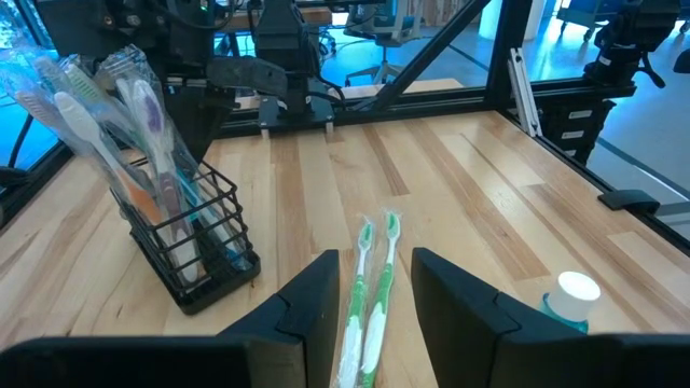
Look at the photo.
Question: Which direction, as seen by the camera, would carry the green-and-white toothbrush @ (380, 313) away from the small teal bottle @ (566, 305) rather than toward it: right or left?
Answer: left

Question: Cutting the photo along a vertical line between the green-and-white toothbrush @ (380, 313) and the small teal bottle @ (566, 305), which half, left or right, would the green-and-white toothbrush @ (380, 313) end up in?
Answer: left

